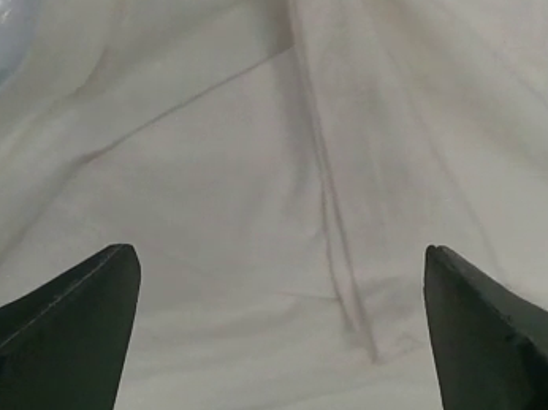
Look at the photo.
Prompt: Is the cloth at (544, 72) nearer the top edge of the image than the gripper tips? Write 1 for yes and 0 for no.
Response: 1

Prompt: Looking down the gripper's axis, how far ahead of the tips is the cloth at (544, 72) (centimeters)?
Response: 14.7

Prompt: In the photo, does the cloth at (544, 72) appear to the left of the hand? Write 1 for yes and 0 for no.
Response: 0

